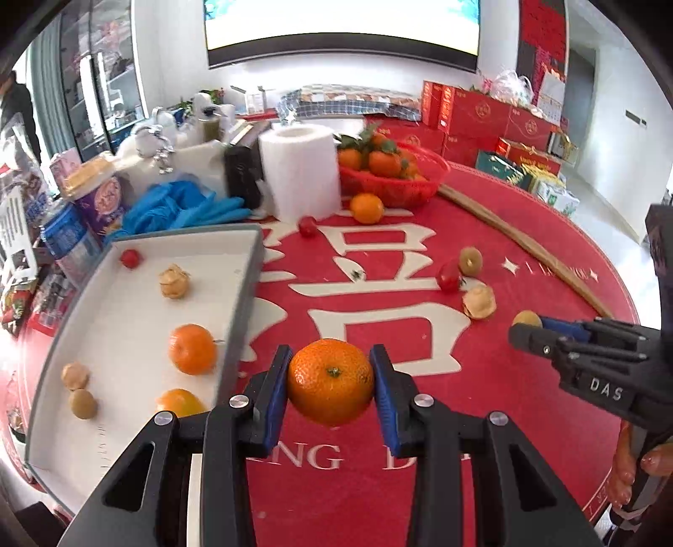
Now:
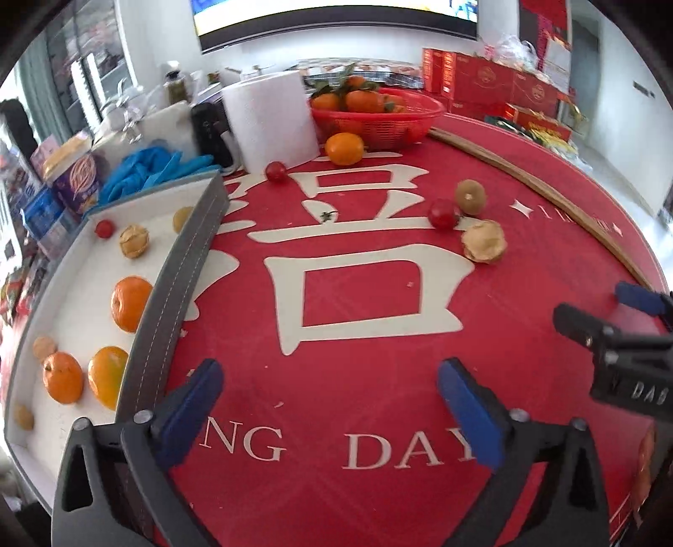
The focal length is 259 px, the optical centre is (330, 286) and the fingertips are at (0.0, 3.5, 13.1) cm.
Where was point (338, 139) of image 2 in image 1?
[362, 200]
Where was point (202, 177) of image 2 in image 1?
[246, 227]
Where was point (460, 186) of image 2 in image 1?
[463, 252]
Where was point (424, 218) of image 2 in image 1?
[433, 279]
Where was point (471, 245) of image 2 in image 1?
[470, 306]
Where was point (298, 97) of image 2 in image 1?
[329, 156]
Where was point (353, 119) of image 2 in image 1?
[376, 182]
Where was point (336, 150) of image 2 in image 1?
[360, 210]
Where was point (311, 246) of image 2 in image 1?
[347, 302]
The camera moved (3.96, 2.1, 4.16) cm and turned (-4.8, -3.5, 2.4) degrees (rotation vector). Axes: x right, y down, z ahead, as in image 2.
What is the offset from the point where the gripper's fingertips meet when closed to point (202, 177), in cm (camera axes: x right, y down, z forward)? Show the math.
Same point in image 1: (246, 227)
Lens distortion: too large to triangulate
Depth ~ 19.0 cm
Right of the camera ~ -11.0 cm
Down from the camera ~ -9.5 cm
From the fingertips = (right, down, depth) - fingertips = (-11.0, -9.5, 19.0) - (0.0, 3.5, 13.1) = (-11.0, -13.0, 5.9) cm
Is that point where the fingertips would close? no
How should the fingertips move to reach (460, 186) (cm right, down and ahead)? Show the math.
Same point in image 1: (463, 252)
Lens distortion: too large to triangulate
Depth ~ 17.0 cm
Right of the camera ~ 10.0 cm
Down from the camera ~ -7.7 cm
From the fingertips = (right, down, depth) - fingertips = (10.0, -7.7, 17.0) - (0.0, 3.5, 13.1) = (10.0, -11.2, 3.9) cm
Is that point where the fingertips would close? no
